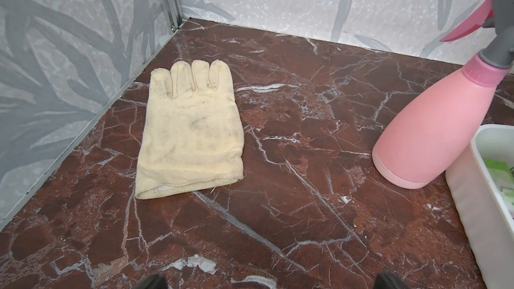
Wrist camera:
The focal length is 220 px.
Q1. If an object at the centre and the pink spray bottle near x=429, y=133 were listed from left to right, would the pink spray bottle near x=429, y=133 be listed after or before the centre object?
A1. After

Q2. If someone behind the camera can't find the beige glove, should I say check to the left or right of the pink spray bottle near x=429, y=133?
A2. Left

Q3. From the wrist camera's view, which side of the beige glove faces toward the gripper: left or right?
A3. Right

